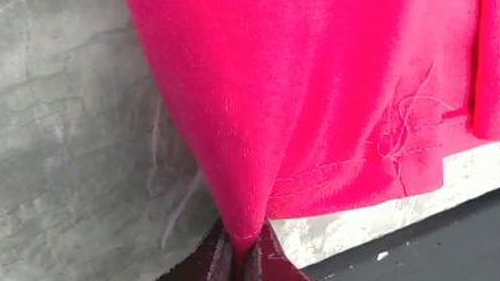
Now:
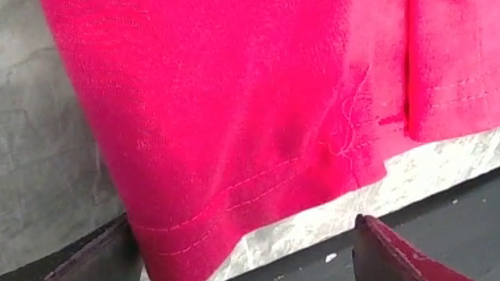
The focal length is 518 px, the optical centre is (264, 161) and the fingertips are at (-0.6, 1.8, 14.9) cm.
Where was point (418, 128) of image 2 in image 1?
[487, 125]
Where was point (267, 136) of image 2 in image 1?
[322, 132]
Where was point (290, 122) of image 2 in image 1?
[348, 117]
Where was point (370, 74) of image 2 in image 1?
[436, 67]
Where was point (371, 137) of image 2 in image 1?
[428, 144]
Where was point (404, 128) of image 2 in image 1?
[466, 123]
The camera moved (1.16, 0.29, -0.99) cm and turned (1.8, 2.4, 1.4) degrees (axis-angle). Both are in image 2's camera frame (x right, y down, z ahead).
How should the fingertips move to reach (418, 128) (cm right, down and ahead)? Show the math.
Match in image 1: (487, 125)
Lens distortion: small
Without the rotation = (487, 125) rotated by (-1.8, -2.4, -1.4) degrees = (461, 137)
Parallax in x = 461 - 418 = 43 px
Pixels from centre = 461 - 264 = 197 px
Depth = (focal length * move right - pixels from centre * move ahead) / parallax = (518 * 1.16 - 197 * (-0.99)) / 43 = (600.88 - (-195.03)) / 43 = 795.91 / 43 = 18.5 cm
Right of the camera = (x - centre x) * depth / focal length = (418 - 264) * 18.5 / 518 = 5.5 cm
Down from the camera = (y - centre y) * depth / focal length = (128 - 161) * 18.5 / 518 = -1.2 cm
From the fingertips = (right, down, depth) - fingertips = (5.5, -1.2, 18.5) - (-0.6, 1.8, 14.9) = (6.1, -3.0, 3.6) cm
Would closing now pinch that exact spot? no
